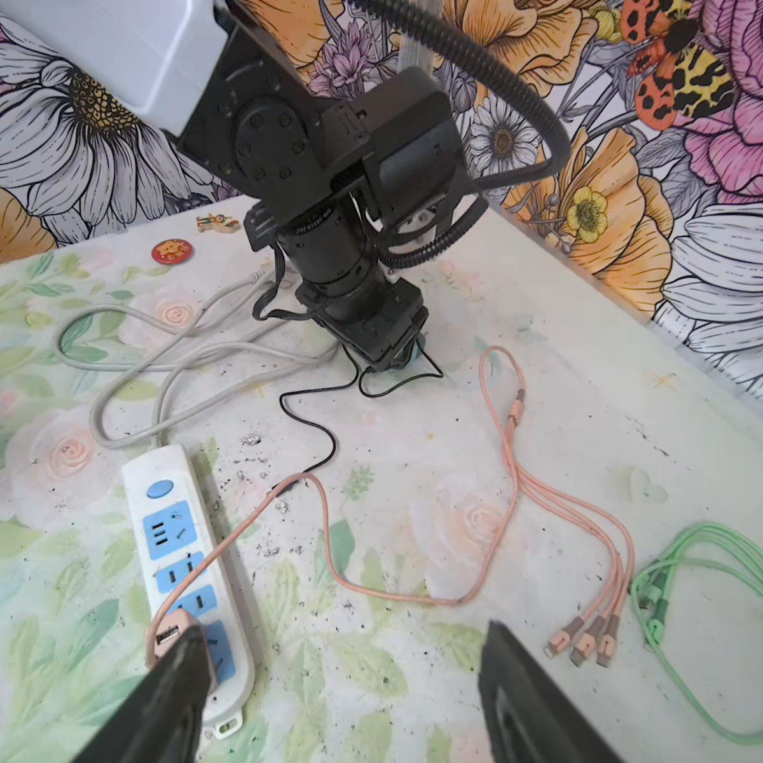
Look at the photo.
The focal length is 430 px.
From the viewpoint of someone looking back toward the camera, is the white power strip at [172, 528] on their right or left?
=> right
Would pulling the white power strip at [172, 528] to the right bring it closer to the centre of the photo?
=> yes
